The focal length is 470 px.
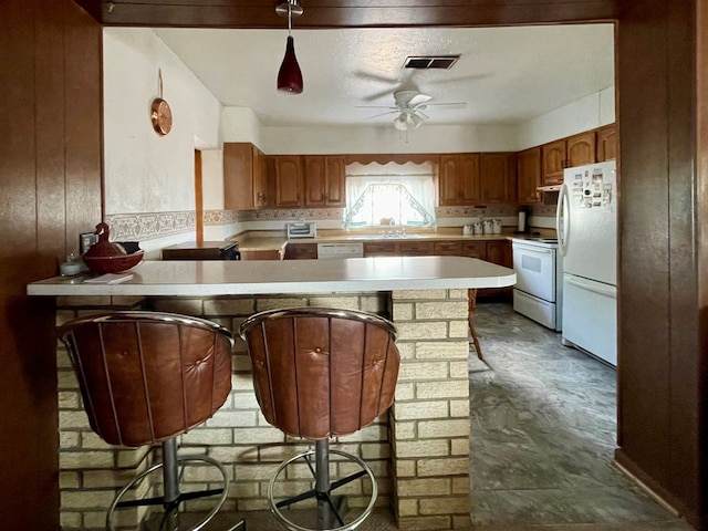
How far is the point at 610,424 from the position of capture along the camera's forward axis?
271 cm

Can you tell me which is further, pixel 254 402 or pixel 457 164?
pixel 457 164

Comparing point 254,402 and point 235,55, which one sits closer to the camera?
point 254,402

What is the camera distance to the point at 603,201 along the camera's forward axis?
3643 millimetres

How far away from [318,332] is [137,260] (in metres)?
0.85

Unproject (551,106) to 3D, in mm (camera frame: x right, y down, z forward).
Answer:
(2151, -1729, 5156)

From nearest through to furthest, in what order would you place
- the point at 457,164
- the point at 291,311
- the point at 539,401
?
the point at 291,311, the point at 539,401, the point at 457,164

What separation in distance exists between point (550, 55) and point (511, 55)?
0.29 meters

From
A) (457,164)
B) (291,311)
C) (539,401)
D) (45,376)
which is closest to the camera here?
(291,311)

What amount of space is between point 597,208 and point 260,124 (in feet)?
12.9

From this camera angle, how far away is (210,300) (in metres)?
1.81

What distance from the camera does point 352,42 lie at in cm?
312

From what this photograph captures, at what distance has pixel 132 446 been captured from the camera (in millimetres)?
1364

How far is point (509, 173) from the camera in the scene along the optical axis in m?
6.27

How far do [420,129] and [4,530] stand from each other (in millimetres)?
5791

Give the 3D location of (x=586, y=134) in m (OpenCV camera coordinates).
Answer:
(2.25, -1.27, 4.57)

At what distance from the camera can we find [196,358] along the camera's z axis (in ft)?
4.51

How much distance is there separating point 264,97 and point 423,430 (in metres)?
3.69

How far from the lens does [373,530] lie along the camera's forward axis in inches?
70.2

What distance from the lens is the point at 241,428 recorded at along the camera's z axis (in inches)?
75.1

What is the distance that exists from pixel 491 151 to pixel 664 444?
4.95 metres

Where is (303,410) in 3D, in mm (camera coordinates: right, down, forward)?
(-146, 421, 1369)

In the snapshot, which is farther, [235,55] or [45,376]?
[235,55]
